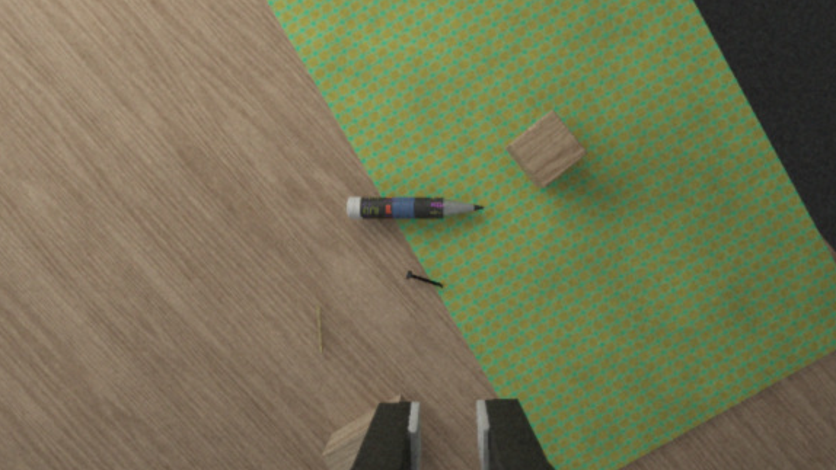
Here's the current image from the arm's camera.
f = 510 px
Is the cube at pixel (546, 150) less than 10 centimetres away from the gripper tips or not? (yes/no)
No.

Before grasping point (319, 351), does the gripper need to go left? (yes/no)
Yes.

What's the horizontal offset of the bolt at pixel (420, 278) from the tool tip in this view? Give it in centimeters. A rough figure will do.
2 left

